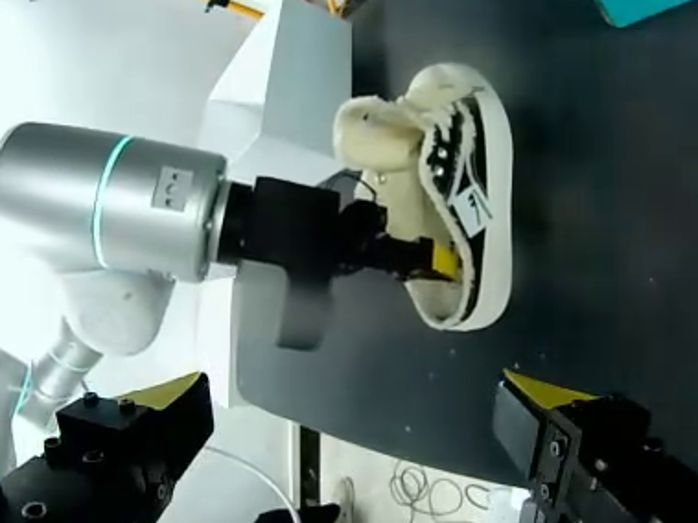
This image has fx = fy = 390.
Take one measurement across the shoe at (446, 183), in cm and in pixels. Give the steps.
Real size ~ 18.7 cm
Edge pixels: (403, 98), (507, 302)
Size in the image = sqrt((507 - 403)**2 + (302 - 98)**2) = 229 px
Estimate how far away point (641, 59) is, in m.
0.226
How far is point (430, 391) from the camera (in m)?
0.359
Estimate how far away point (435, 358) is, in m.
0.362
